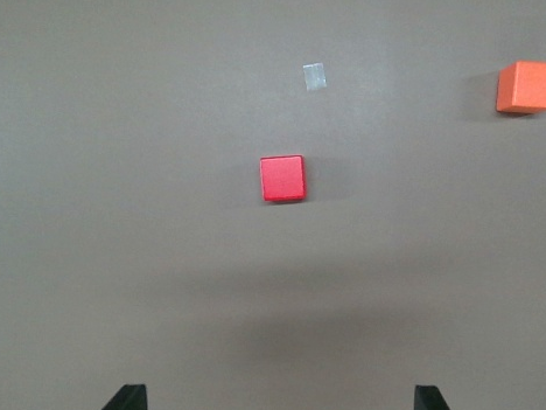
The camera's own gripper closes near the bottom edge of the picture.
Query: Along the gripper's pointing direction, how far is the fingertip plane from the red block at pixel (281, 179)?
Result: About 35.6 cm.
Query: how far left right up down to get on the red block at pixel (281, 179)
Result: The offset is 2.3 cm left and 8.2 cm up.
